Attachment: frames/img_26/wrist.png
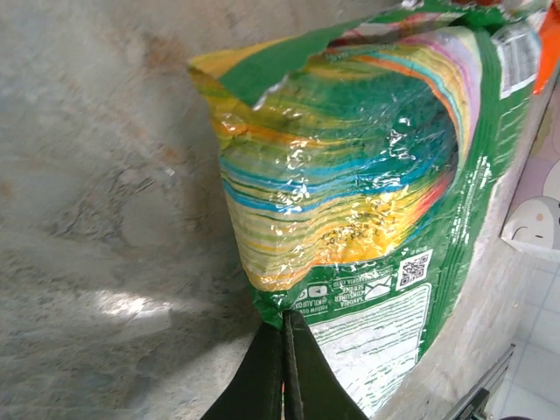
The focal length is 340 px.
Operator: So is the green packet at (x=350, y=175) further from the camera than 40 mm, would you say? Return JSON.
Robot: {"result": true}
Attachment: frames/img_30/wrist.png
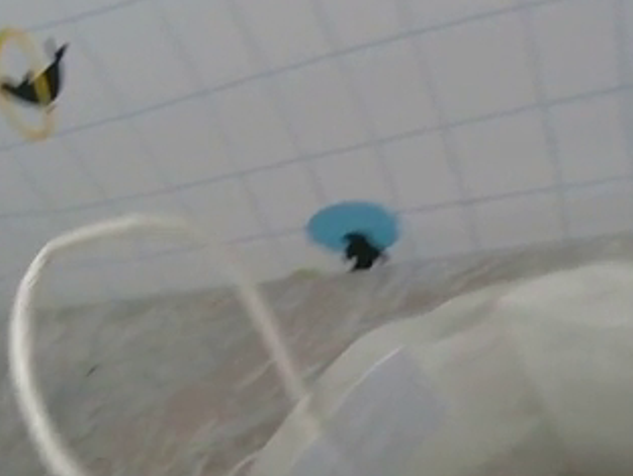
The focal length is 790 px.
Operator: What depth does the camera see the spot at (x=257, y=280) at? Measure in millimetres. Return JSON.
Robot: {"result_mm": 806}
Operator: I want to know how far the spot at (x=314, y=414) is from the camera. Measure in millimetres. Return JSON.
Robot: {"result_mm": 247}
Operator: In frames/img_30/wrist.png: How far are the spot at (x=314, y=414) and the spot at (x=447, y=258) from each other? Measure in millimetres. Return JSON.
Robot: {"result_mm": 459}
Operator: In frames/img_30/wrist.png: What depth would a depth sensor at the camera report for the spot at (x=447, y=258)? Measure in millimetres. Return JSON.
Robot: {"result_mm": 690}
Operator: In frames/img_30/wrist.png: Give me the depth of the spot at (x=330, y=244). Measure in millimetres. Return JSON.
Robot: {"result_mm": 751}
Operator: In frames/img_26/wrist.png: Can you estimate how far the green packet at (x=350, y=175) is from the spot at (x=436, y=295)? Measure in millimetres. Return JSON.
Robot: {"result_mm": 67}
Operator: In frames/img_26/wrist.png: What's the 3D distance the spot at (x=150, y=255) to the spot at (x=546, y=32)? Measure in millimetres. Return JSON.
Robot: {"result_mm": 204}
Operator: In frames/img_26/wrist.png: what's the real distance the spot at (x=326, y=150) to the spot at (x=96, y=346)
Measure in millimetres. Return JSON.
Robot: {"result_mm": 61}
